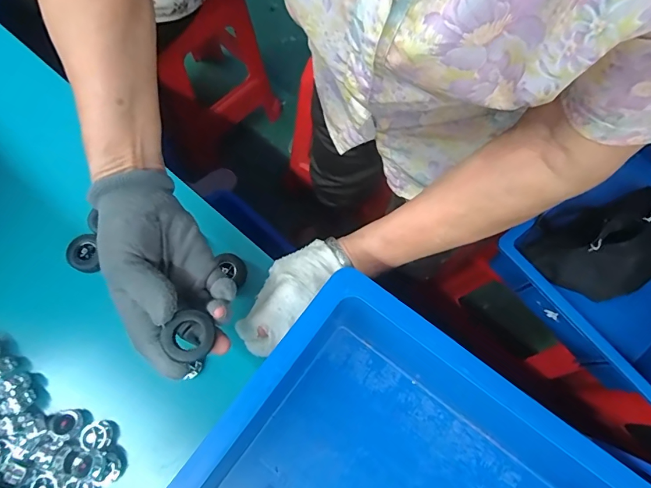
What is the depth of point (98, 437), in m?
0.347
